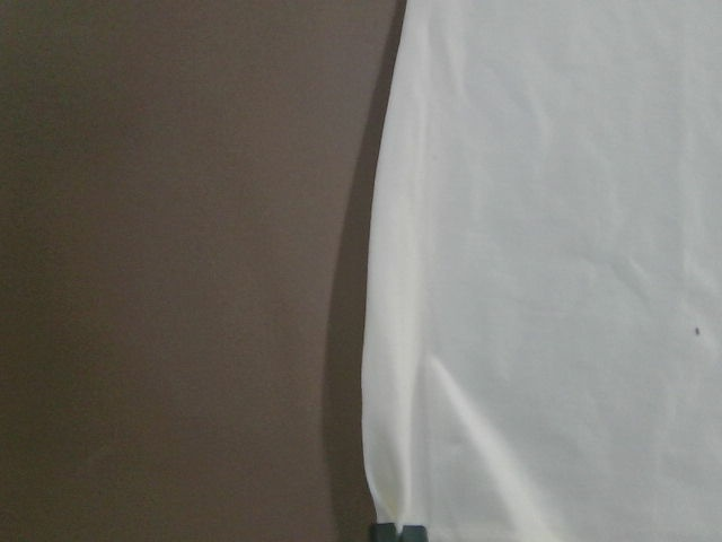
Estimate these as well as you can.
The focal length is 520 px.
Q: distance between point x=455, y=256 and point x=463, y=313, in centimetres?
2.1 centimetres
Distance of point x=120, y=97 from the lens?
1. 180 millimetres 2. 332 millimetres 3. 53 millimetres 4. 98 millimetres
1. 180 millimetres
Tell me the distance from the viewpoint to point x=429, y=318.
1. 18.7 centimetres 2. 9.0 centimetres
1. 18.7 centimetres
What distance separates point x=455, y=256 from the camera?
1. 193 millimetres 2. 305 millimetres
1. 193 millimetres
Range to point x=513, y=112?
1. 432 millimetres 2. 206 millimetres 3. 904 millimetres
2. 206 millimetres
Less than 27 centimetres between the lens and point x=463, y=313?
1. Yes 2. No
1. Yes
